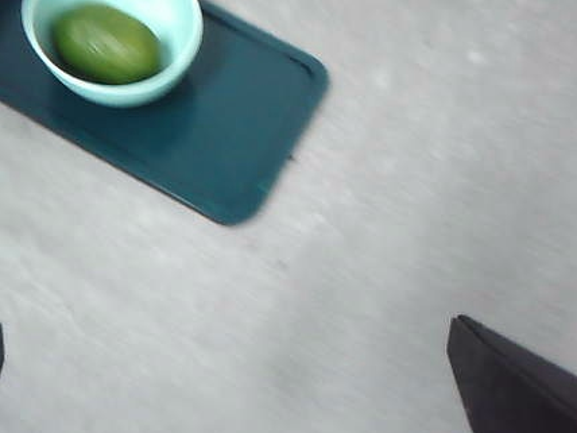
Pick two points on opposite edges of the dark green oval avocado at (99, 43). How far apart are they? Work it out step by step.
Physical size: about 7.8 cm
Edges: (51, 43), (161, 43)
Size in the image = 161 - 51 = 110 px
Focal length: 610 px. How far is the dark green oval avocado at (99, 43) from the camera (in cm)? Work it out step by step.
Depth = focal length * physical size / size in the image = 610 * 7.8 / 110 = 43.3 cm
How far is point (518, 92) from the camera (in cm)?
51.9
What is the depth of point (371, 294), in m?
0.439
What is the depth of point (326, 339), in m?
0.423
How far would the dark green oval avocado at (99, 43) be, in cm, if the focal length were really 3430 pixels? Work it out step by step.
Depth = focal length * physical size / size in the image = 3430 * 7.8 / 110 = 243.2 cm
